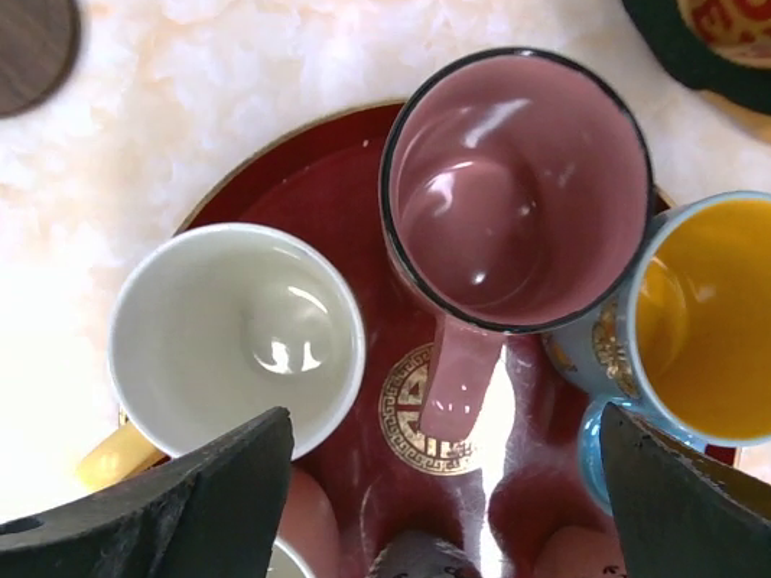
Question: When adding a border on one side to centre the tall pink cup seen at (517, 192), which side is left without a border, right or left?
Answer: Left

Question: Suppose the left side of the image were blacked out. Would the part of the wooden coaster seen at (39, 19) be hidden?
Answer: Yes

